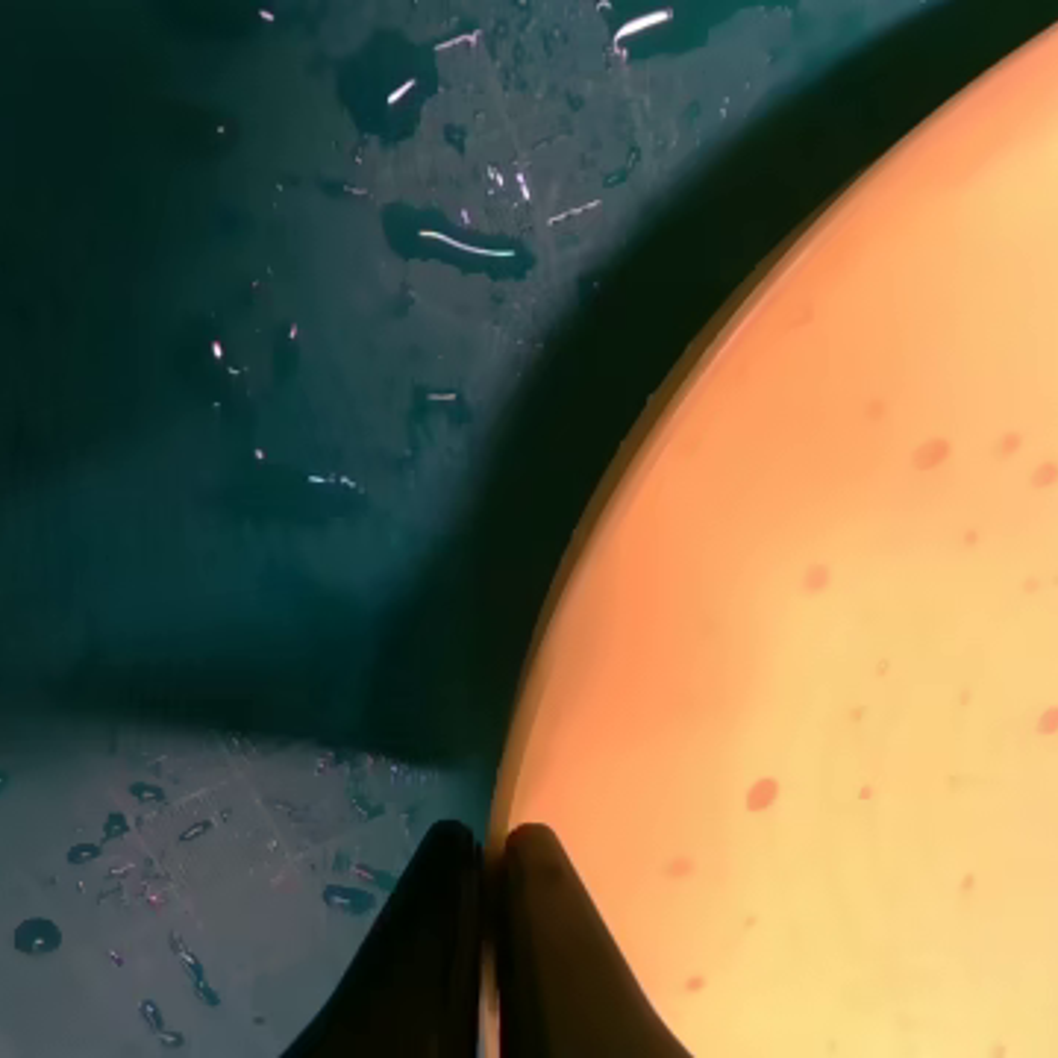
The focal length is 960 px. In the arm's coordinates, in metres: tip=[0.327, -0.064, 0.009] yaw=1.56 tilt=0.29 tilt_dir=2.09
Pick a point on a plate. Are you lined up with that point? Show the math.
Plate: at (956, 592)
Where the gripper would land: (453, 799)
Gap right in the picture: about 0.056 m
Gap up in the picture: about 0.023 m
Picture right, in the arm's axes = (cos(yaw), sin(yaw)) = (cos(1.56), sin(1.56)) = (0.011, 1.000)
Picture up, in the arm's axes = (-sin(yaw), cos(yaw)) = (-1.000, 0.011)
Move = gap right * picture right + gap up * picture up = 0.056 * (0.011, 1.000) + 0.023 * (-1.000, 0.011) = (-0.022, 0.056) m
New position = tip + move = (0.327, -0.064) + (-0.022, 0.056) = (0.305, -0.008) m
Distance to move = sqrt((-0.022)^2 + 0.056^2) = 0.060 m
Lined up (within 0.02 m)? 0.060 >= 0.02, so no
